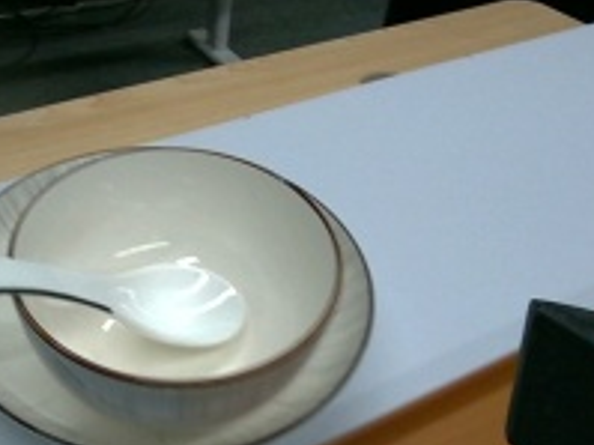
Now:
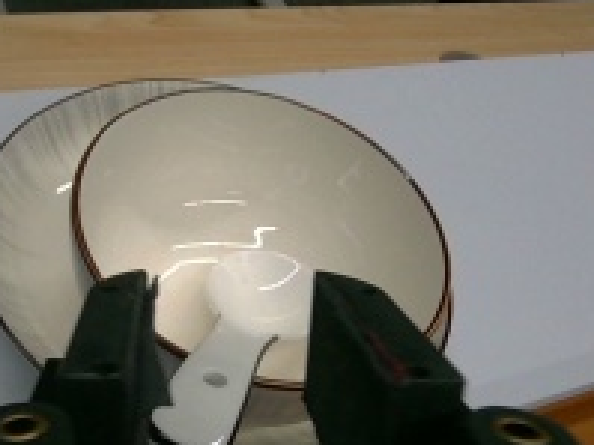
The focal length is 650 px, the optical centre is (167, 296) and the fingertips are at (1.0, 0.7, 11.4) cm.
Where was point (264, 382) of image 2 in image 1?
[185, 383]
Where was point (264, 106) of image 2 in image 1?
[167, 160]
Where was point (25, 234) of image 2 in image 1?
out of view
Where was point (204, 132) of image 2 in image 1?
[120, 192]
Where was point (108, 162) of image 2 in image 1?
[41, 235]
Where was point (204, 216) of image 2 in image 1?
[135, 261]
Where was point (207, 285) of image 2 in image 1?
[125, 312]
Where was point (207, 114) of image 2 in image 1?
[119, 177]
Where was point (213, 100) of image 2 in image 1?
[121, 164]
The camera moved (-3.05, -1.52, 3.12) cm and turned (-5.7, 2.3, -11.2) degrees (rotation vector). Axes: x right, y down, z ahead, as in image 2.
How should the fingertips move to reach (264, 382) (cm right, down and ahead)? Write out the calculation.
Same point in image 1: (185, 383)
Lens distortion: small
With the camera's turn undone = (185, 383) rotated by (5.7, -2.3, 11.2) degrees = (148, 318)
Parallax in x = 148 - 264 = -116 px
Pixels from centre = 148 - 167 = -19 px
Depth = (focal length * move right - pixels from centre * move ahead) / parallax = (650 * (-3.05) - (-19) * 3.12) / (-116) = (-1982.5 - (-59.28)) / (-116) = -1923.22 / (-116) = 16.6 cm
Right of the camera = (x - centre x) * depth / focal length = (264 - 167) * 16.6 / 650 = 2.5 cm
Down from the camera = (y - centre y) * depth / focal length = (382 - 296) * 16.6 / 650 = 2.2 cm
From the fingertips = (right, down, depth) - fingertips = (2.5, 2.2, 16.6) - (1.0, 0.7, 11.4) = (1.5, 1.5, 5.2) cm
Between the fingers? no
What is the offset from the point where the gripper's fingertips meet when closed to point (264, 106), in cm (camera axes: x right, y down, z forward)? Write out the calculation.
Same point in image 1: (167, 160)
Lens distortion: small
With the camera's turn undone = (167, 160) rotated by (5.7, -2.3, 11.2) degrees = (174, 91)
Parallax in x = 174 - 264 = -90 px
Pixels from centre = 174 - 167 = 7 px
Depth = (focal length * move right - pixels from centre * move ahead) / parallax = (650 * (-3.05) - 7 * 3.12) / (-90) = (-1982.5 - 21.84) / (-90) = -2004.34 / (-90) = 22.3 cm
Right of the camera = (x - centre x) * depth / focal length = (264 - 167) * 22.3 / 650 = 3.3 cm
Down from the camera = (y - centre y) * depth / focal length = (106 - 296) * 22.3 / 650 = -6.5 cm
From the fingertips = (right, down, depth) - fingertips = (3.3, -6.5, 22.3) - (1.0, 0.7, 11.4) = (2.3, -7.2, 10.9) cm
Between the fingers? no
